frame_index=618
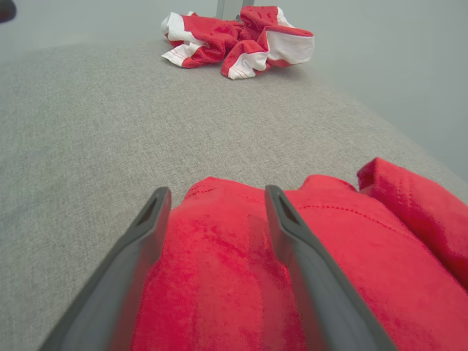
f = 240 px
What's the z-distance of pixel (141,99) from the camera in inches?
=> Around 9.7 in
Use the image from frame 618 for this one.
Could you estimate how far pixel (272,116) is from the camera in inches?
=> Around 10.3 in
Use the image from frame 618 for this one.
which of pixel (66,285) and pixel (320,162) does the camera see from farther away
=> Pixel (320,162)
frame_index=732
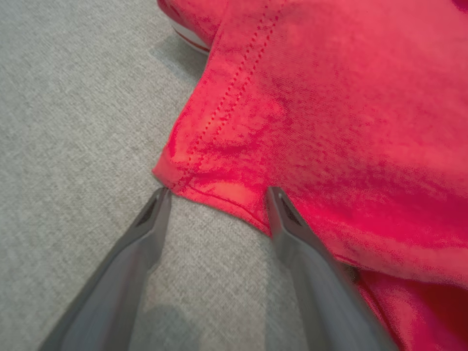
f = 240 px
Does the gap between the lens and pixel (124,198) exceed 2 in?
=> Yes
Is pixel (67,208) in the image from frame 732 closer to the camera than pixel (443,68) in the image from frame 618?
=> Yes
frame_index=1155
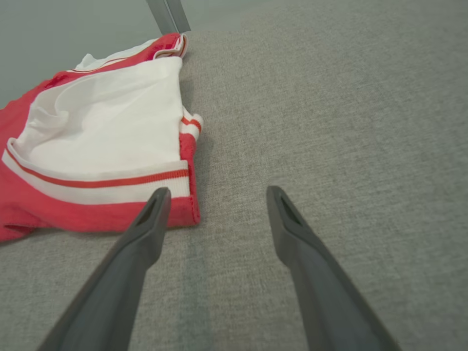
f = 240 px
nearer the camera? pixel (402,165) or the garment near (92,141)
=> Pixel (402,165)
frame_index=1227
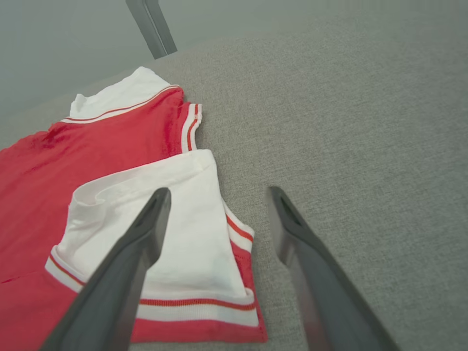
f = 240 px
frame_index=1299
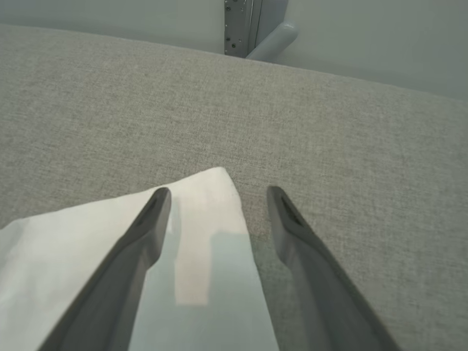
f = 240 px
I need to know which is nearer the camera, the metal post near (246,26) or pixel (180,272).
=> Pixel (180,272)
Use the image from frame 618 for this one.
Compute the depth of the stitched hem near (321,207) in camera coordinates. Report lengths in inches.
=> Around 5.5 in
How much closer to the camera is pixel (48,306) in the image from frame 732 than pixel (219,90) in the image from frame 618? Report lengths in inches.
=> 7.9 in
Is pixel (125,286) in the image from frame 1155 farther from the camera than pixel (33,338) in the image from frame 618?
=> No
